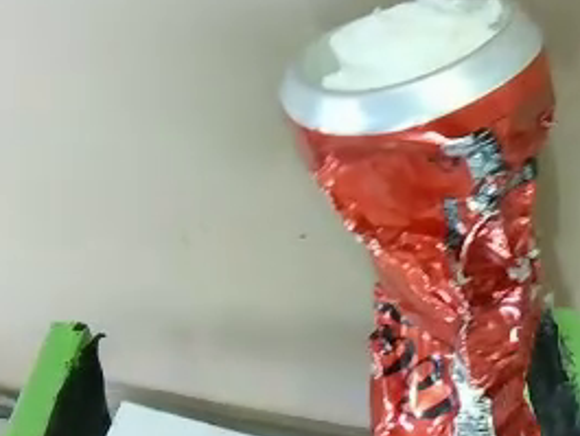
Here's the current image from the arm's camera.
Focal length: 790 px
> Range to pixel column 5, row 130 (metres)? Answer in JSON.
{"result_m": 0.235}
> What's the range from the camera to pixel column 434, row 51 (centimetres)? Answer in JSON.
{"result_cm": 13.8}
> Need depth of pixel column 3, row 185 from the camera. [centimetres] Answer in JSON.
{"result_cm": 25.1}
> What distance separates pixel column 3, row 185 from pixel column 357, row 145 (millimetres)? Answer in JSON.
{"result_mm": 150}
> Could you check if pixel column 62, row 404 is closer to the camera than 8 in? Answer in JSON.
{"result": true}
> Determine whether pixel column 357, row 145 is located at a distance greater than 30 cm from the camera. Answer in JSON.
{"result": false}
